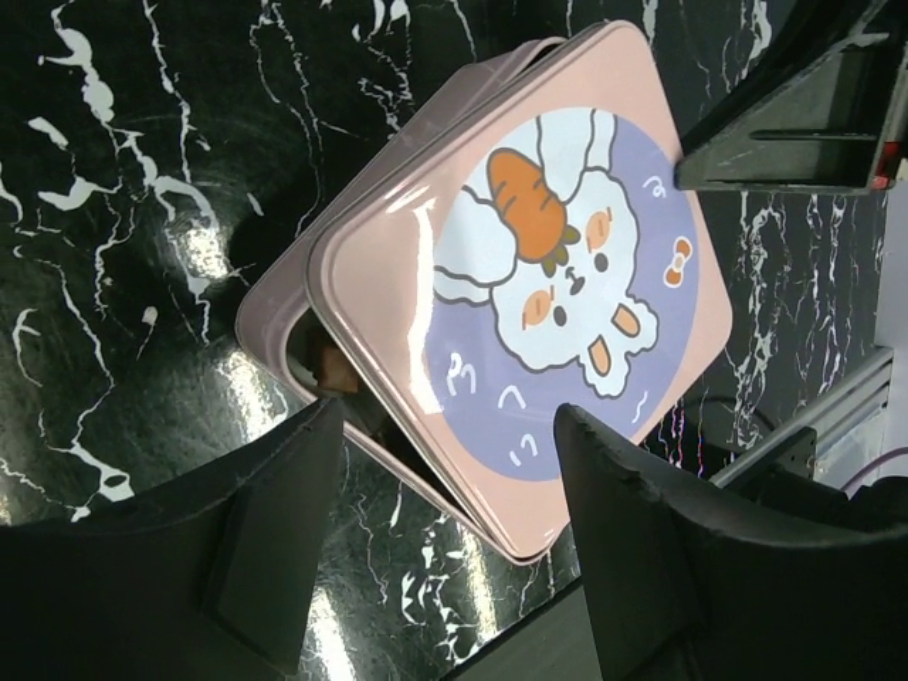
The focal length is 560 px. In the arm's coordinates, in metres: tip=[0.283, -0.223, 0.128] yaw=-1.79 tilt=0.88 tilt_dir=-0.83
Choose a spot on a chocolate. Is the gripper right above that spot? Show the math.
Chocolate: pixel (338, 372)
Spot straight below the gripper: (360, 376)
Gap right in the image ~ -0.004 m
Gap up in the image ~ 0.000 m
Image right, in the arm's axes = (cos(yaw), sin(yaw)) = (cos(-1.79), sin(-1.79)) = (-0.217, -0.976)
Image up, in the arm's axes = (-sin(yaw), cos(yaw)) = (0.976, -0.217)
Move = gap right * image right + gap up * image up = -0.004 * (-0.217, -0.976) + 0.000 * (0.976, -0.217) = (0.001, 0.004) m
Target = tip + move = (0.283, -0.223) + (0.001, 0.004) = (0.284, -0.219) m
Distance to move = sqrt(0.001**2 + 0.004**2) = 0.004 m
Lined up (within 0.02 m)? 0.004 < 0.02, so yes
